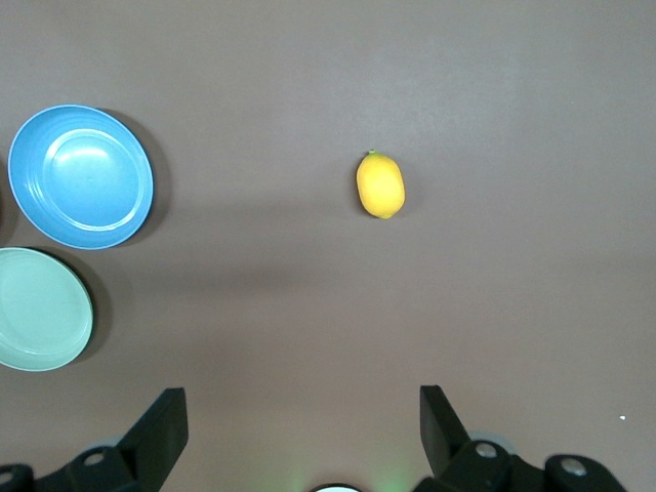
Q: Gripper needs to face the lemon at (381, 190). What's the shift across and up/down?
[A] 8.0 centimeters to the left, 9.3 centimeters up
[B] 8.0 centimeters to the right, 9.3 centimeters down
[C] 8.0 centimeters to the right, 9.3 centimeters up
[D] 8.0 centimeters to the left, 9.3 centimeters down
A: C
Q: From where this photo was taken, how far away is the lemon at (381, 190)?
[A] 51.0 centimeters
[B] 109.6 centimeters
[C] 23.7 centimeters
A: A
